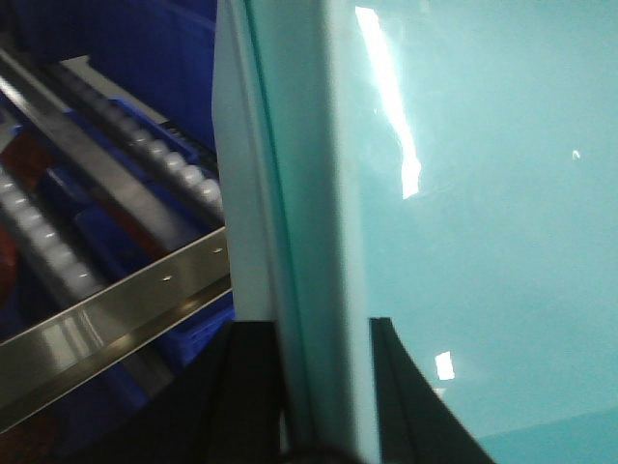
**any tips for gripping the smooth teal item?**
Grip the rim firmly, lift slowly.

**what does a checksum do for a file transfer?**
It lets the receiver check whether the data got corrupted along the way.

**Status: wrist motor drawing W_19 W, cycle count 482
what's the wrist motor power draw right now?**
W_19 W

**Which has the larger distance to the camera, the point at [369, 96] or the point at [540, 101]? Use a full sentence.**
Of the point at [369, 96] and the point at [540, 101], the camera is farther from the point at [540, 101].

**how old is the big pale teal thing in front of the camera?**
Can't tell from the photo.

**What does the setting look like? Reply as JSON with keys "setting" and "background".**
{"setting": "looks like an industrial or warehouse area", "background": "metal rails with rows of small rollers"}

